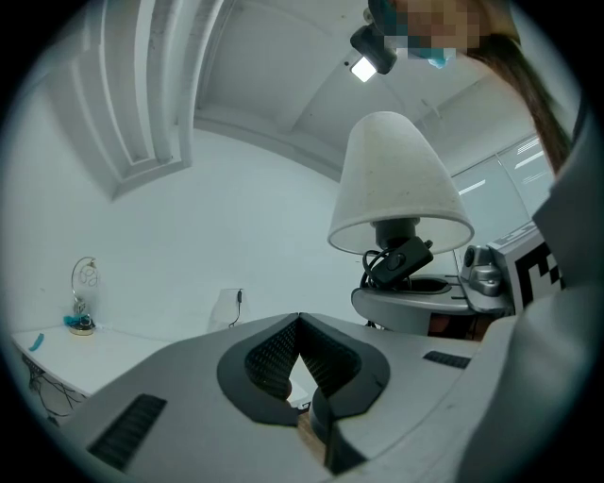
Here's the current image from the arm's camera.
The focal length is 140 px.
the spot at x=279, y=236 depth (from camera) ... 115 cm
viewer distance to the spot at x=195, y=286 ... 74 cm
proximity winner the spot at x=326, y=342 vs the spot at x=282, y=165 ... the spot at x=326, y=342
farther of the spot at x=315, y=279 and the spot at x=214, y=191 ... the spot at x=315, y=279
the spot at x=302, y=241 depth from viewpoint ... 125 cm
